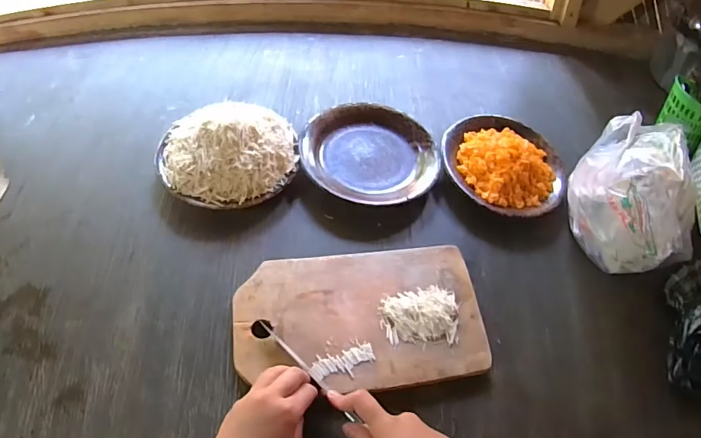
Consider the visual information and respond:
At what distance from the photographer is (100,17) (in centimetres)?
81.6

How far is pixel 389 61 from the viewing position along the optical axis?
809 millimetres

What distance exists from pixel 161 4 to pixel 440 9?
56.2 cm

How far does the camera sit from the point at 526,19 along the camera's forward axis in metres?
0.870

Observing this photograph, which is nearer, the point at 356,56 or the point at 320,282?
the point at 320,282

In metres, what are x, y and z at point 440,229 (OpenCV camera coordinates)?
(0.115, 0.014, 0.597)

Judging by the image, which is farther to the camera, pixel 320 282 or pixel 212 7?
pixel 212 7

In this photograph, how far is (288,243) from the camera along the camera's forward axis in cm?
56.3

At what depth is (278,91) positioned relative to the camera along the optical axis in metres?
0.727

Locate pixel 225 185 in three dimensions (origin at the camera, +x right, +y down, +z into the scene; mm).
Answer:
(-151, -41, 556)

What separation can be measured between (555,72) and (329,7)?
0.468 m

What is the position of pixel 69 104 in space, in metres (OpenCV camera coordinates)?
(-0.474, -0.197, 0.686)

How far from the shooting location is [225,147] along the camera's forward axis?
0.556 m

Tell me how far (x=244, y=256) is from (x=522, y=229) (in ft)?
1.177

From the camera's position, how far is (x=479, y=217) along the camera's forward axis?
609mm

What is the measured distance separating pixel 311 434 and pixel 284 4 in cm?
75.9

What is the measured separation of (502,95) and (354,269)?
0.460 m

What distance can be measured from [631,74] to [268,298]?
36.72 inches

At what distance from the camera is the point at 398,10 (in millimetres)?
841

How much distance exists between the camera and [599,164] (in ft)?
1.756
